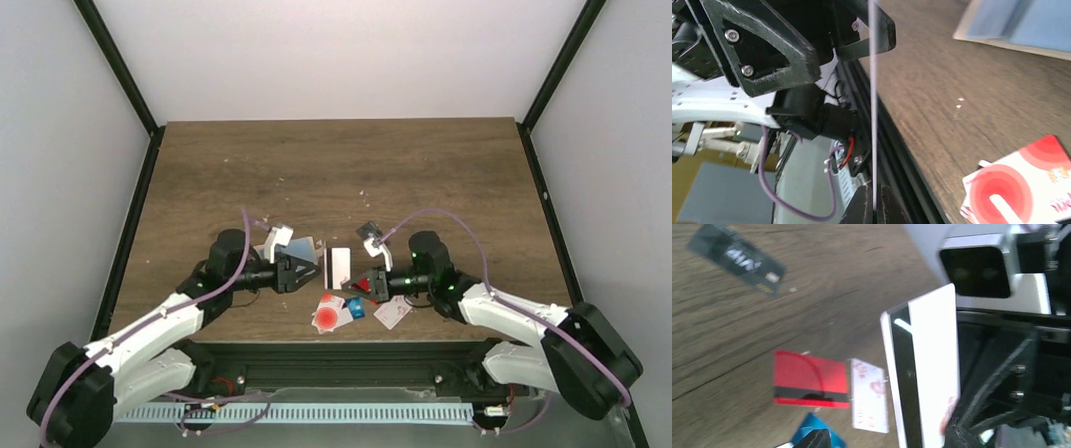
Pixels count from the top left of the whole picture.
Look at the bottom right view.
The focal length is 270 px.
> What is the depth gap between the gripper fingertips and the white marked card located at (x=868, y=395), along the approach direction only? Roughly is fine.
It's 20 centimeters.
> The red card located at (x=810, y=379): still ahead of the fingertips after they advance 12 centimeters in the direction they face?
Yes
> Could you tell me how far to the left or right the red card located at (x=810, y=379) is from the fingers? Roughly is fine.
Around 8 centimeters to the left.
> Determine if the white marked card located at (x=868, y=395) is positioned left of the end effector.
Yes
